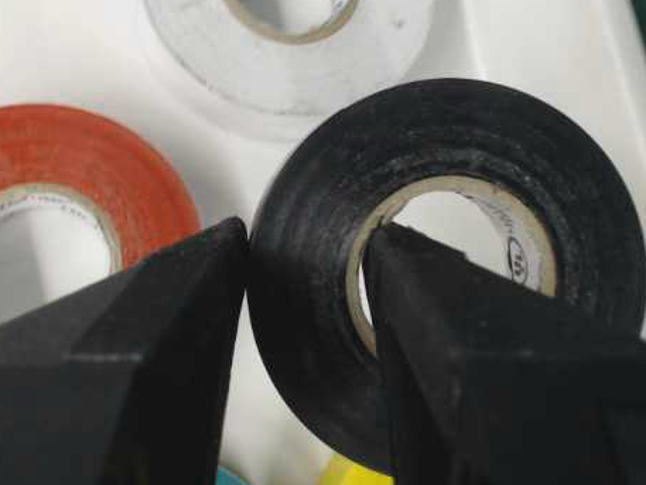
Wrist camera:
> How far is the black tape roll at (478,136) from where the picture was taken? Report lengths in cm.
15
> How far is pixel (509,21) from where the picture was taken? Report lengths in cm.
26
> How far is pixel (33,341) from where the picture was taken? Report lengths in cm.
9
